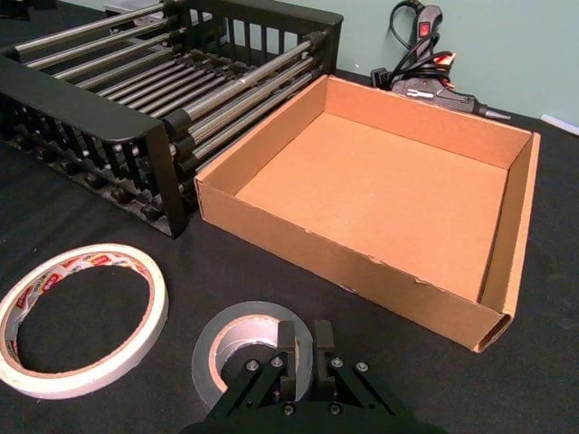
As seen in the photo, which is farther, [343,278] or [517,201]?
[517,201]

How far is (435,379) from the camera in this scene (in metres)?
0.188

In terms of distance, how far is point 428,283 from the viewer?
0.186m

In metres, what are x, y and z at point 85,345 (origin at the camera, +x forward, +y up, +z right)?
(0.195, -0.068, -0.114)

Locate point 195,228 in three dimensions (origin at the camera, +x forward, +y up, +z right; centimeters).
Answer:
(25.9, -0.4, -7.0)

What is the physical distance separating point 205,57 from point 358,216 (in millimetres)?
308

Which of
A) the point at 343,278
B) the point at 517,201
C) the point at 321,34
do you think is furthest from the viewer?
the point at 321,34

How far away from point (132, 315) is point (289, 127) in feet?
0.673

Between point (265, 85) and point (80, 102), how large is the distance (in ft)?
0.443

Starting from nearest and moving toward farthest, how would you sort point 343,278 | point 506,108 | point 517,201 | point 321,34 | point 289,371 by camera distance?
point 289,371, point 343,278, point 517,201, point 321,34, point 506,108

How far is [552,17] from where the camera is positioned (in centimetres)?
33.0

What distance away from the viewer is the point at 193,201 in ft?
0.853

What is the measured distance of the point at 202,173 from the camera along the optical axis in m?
0.241

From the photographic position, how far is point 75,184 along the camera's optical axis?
290 mm

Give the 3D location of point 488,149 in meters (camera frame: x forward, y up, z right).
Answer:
(0.318, 0.065, 0.177)

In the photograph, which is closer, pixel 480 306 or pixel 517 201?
pixel 480 306

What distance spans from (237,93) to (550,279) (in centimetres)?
25.1

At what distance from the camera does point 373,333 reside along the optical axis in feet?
0.674

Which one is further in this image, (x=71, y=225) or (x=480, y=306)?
(x=71, y=225)

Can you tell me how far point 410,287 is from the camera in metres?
0.194

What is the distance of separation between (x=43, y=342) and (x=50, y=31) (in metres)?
0.558

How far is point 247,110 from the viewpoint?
0.292 meters

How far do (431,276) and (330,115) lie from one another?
8.41 inches
